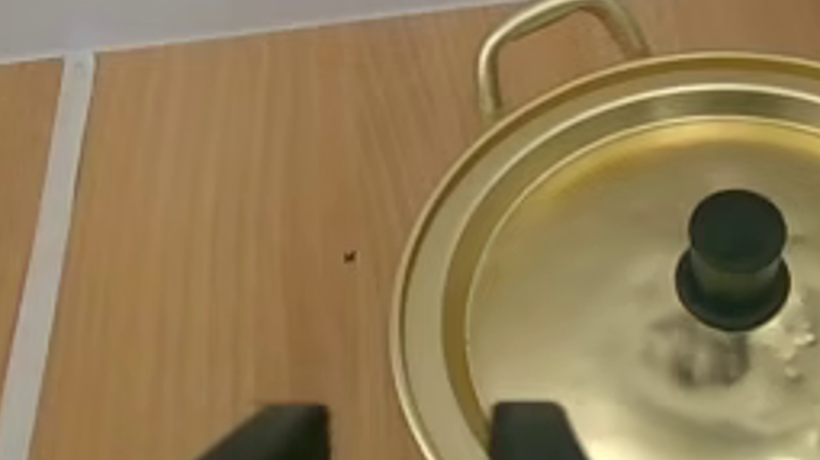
is the knob @ x=734, y=255 thinner than 1 centimetre across
Answer yes or no.
no
